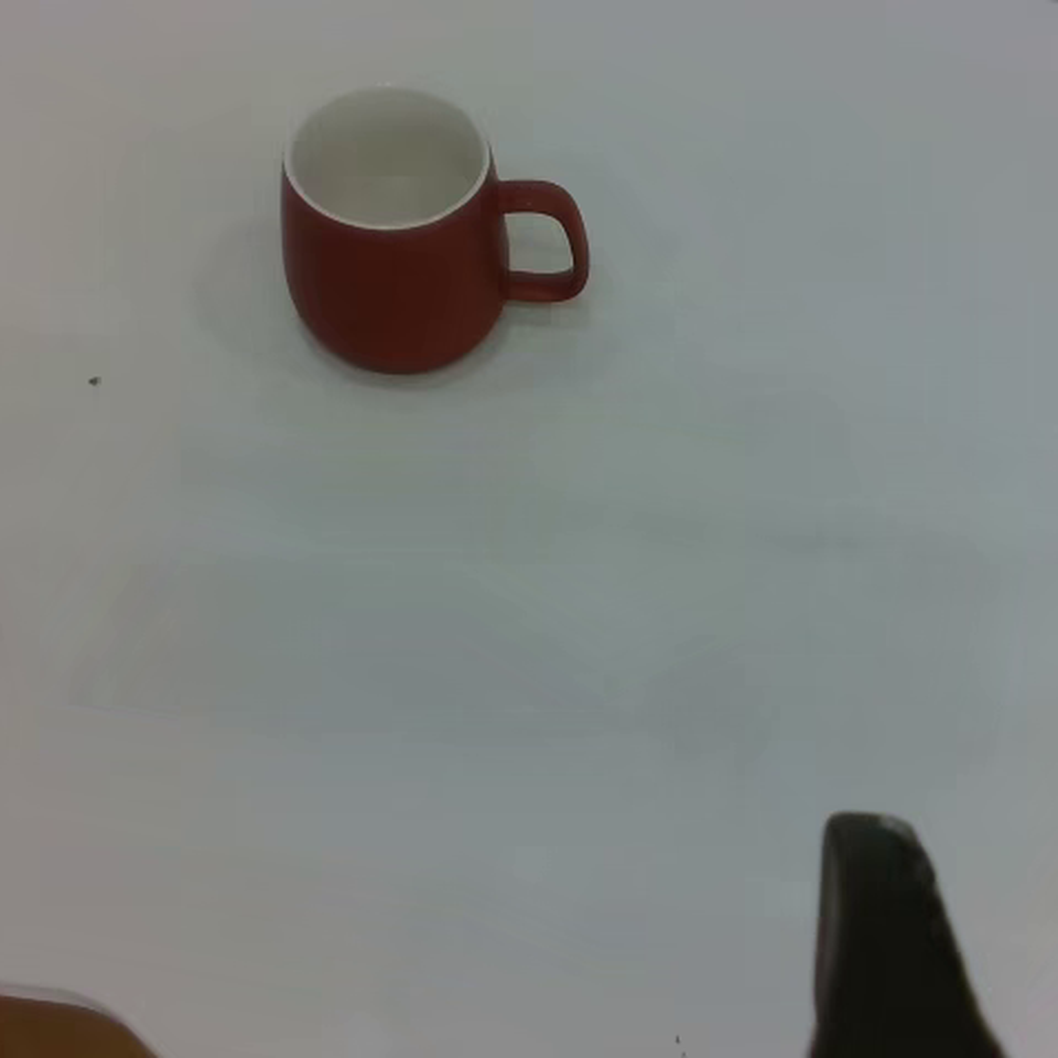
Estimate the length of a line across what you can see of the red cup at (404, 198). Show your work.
True size ≈ 10.2 cm
Edge pixels: (349, 96), (480, 338)
Size in pixels = √((480 - 349)² + (338 - 96)²) = 275 px
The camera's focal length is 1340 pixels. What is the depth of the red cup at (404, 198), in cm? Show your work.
Depth = focal length × true size / size in pixels = 1340 × 10.2 / 275 = 49.7 cm
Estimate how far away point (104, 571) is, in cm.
47.7
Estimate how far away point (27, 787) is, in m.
0.436
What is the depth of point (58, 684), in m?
0.455
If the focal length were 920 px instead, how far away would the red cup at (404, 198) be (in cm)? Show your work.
Depth = focal length × true size / size in pixels = 920 × 10.2 / 275 = 34.1 cm
